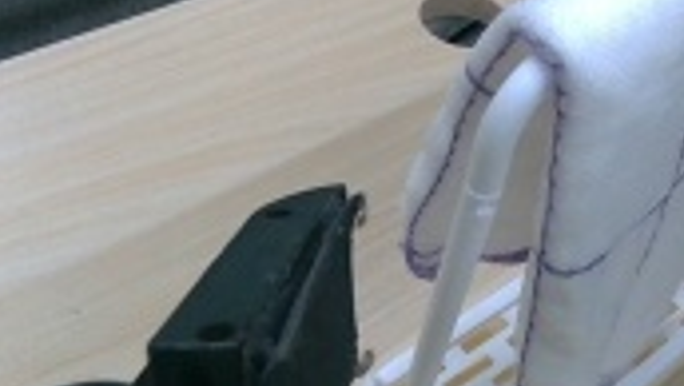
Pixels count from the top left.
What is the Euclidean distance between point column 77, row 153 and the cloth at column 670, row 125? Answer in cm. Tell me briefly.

27.6 cm or so.

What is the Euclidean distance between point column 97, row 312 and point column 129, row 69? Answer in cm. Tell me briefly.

13.1 cm or so.

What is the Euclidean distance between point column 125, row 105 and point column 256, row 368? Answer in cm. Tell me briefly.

34.5 cm or so.

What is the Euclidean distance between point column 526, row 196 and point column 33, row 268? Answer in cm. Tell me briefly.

22.2 cm or so.

